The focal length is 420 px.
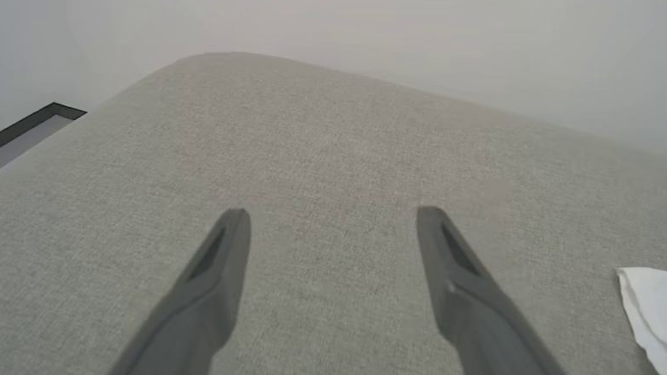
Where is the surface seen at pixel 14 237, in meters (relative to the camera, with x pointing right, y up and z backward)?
(-0.175, -0.027, -0.233)

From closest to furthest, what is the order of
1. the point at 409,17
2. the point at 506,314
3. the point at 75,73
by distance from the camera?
the point at 506,314 < the point at 409,17 < the point at 75,73

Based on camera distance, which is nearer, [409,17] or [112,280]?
[112,280]

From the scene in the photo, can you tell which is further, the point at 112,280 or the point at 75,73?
the point at 75,73

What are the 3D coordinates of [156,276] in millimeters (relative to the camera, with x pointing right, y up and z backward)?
(-90, -45, -220)

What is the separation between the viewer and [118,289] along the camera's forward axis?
213mm

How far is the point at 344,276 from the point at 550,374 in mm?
171

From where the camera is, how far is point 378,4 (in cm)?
61.6

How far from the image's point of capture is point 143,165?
0.283 m

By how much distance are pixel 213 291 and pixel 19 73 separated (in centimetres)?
99.4

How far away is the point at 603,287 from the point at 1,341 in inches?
11.86

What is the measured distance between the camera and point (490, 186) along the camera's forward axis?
0.296 m

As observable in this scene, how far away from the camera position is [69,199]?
0.255 metres

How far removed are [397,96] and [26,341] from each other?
1.054ft

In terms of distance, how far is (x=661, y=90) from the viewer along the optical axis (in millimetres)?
583

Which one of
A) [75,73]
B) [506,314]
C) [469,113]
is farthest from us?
[75,73]

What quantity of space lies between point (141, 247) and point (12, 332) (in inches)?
2.57

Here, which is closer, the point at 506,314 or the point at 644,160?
the point at 506,314

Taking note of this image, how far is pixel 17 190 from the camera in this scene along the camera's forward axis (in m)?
0.262

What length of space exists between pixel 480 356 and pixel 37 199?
0.275 metres

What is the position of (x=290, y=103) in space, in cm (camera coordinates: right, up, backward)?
(-3.8, 7.3, -36.5)

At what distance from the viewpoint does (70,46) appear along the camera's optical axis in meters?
0.837

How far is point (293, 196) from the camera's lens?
0.885 ft
